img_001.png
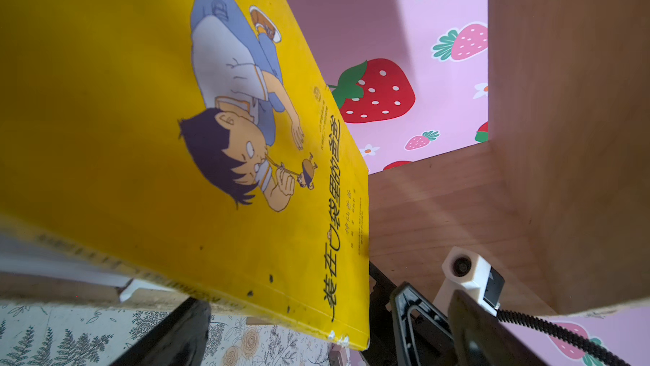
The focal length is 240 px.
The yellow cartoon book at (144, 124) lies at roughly 6.7 cm from the camera.
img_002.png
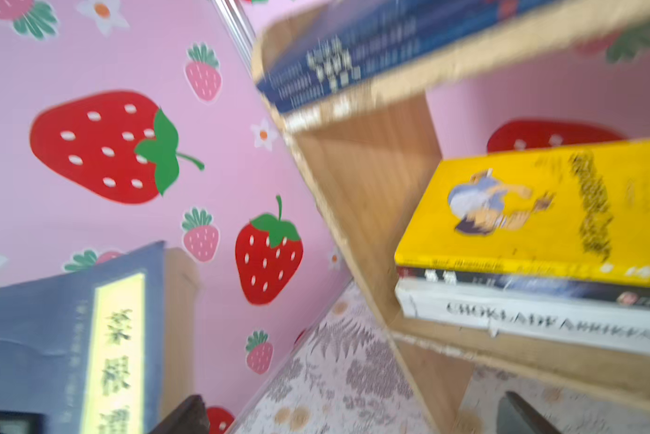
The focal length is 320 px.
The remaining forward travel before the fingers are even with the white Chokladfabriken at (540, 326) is 12.1 cm.
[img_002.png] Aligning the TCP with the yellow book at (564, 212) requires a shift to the right.
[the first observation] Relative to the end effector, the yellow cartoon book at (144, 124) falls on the left.
